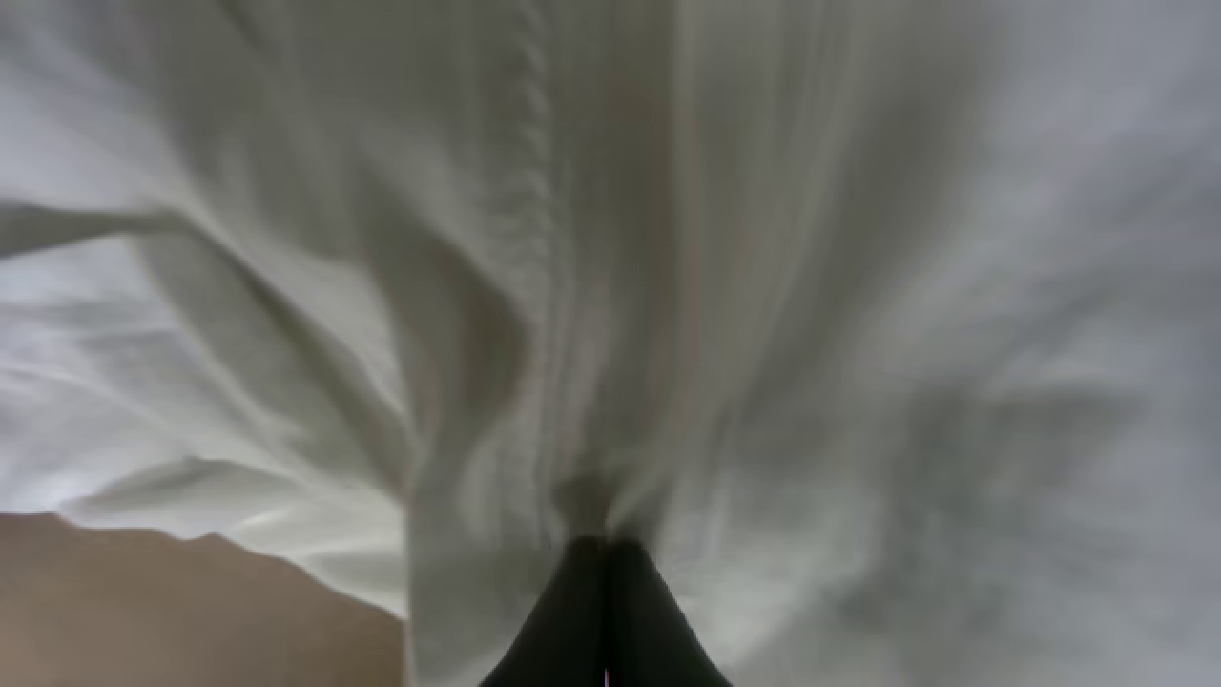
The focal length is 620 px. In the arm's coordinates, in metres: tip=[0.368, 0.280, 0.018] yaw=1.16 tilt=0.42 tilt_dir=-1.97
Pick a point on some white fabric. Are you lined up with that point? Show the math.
White fabric: pixel (722, 277)
Spot straight below the gripper: (647, 496)
Offset right in the picture ≈ 0.009 m
Offset up in the picture ≈ 0.041 m
Picture right, in the arm's axes = (cos(yaw), sin(yaw)) = (cos(1.16), sin(1.16)) = (0.399, 0.917)
Picture up, in the arm's axes = (-sin(yaw), cos(yaw)) = (-0.917, 0.399)
Move = offset right * picture right + offset up * picture up = 0.009 * (0.399, 0.917) + 0.041 * (-0.917, 0.399) = (-0.034, 0.025) m
Goal = tip + move = (0.368, 0.280) + (-0.034, 0.025) = (0.334, 0.305) m
Length of the move = sqrt((-0.034)^2 + 0.025^2) = 0.042 m
Lined up (within 0.02 m)? 0.042 >= 0.02, so no
